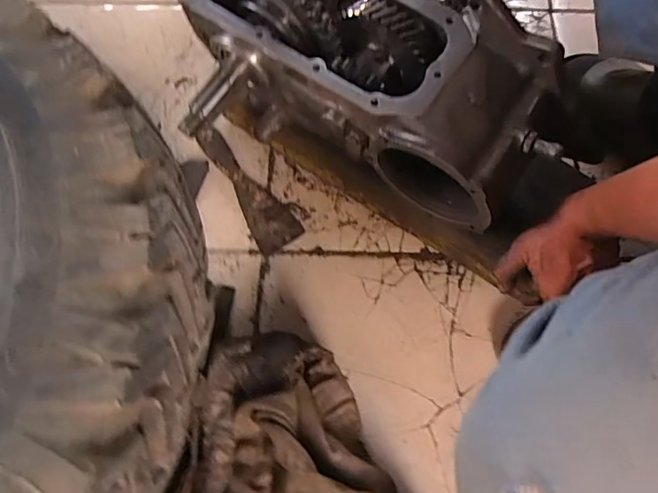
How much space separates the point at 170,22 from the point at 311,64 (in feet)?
1.399

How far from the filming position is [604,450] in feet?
0.591

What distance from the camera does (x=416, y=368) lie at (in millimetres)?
549

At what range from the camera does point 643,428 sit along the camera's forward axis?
0.595 ft

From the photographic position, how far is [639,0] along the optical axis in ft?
1.631

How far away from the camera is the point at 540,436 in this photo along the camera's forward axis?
0.189m

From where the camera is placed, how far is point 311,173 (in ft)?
2.121

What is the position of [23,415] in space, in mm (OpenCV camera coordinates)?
(-207, 115, 357)

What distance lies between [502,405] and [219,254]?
18.22 inches

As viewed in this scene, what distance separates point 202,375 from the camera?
1.539 ft

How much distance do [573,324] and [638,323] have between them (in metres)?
0.027

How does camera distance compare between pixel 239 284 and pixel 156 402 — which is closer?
pixel 156 402

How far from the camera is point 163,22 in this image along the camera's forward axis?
2.486ft

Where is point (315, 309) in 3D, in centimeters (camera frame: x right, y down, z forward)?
(-1.5, 7.3, 57.7)

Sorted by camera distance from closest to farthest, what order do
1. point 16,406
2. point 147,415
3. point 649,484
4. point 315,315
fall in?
1. point 649,484
2. point 16,406
3. point 147,415
4. point 315,315

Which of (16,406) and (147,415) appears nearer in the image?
(16,406)

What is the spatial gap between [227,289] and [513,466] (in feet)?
1.487

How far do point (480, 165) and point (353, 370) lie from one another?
0.881ft

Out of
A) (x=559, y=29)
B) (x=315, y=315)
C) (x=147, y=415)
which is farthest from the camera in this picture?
(x=559, y=29)

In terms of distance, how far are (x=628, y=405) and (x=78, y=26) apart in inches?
33.97

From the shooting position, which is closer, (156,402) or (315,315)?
(156,402)

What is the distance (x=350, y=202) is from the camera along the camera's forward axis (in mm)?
628

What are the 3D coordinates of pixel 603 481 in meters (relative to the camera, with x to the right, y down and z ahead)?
(0.102, 0.088, 0.176)
